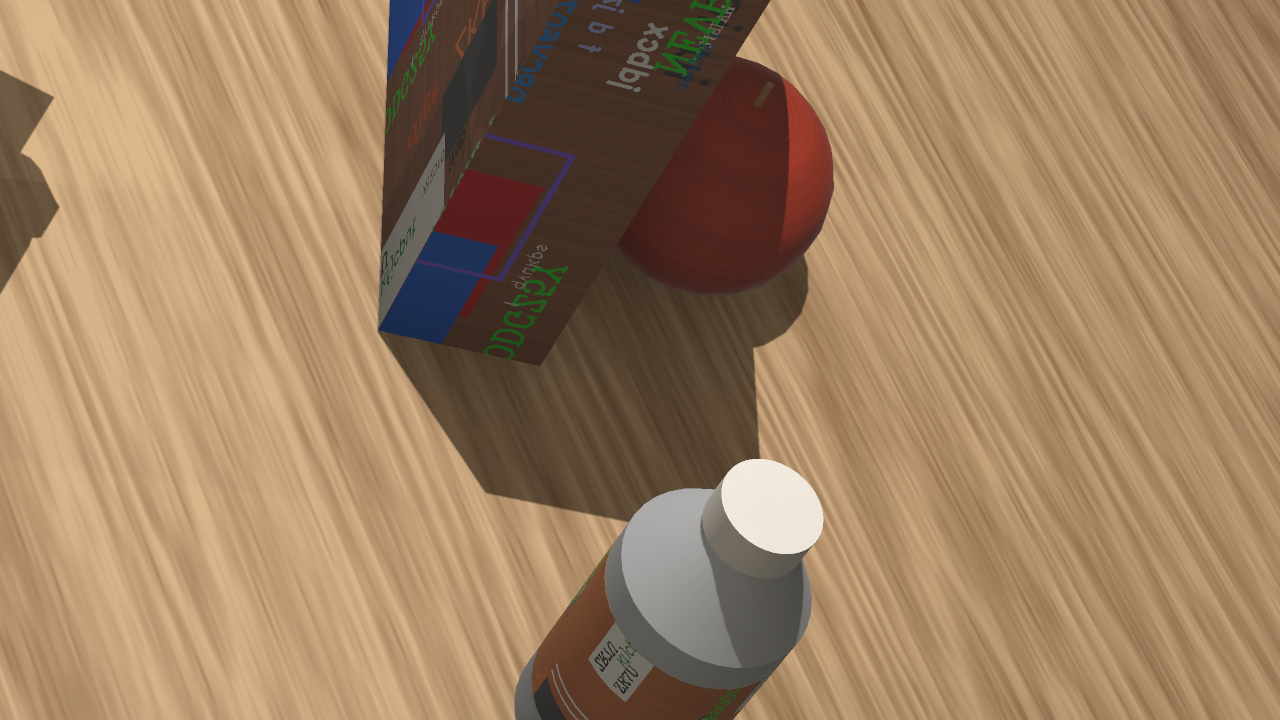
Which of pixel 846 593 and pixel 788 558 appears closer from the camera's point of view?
pixel 788 558

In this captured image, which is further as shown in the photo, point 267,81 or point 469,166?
point 267,81

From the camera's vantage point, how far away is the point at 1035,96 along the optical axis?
3.701ft

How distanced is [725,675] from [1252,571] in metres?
0.286

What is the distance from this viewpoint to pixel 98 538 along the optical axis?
85.8 centimetres

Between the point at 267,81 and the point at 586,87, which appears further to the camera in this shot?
the point at 267,81

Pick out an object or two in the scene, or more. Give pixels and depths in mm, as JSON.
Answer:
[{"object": "bottle", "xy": [684, 606], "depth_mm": 805}]

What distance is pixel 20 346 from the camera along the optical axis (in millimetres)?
886

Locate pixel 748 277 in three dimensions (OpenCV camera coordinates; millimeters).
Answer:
(35, -27, 967)

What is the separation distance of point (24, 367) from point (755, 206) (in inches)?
9.23

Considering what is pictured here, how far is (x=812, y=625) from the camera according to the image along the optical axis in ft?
3.086

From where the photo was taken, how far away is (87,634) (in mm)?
839

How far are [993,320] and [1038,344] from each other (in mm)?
18

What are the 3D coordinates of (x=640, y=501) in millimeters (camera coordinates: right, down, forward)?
(0, 45, 943)

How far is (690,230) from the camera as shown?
0.950 meters

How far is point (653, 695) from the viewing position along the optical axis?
82.5 cm

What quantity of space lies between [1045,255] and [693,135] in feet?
0.619

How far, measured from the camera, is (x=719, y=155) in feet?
3.102
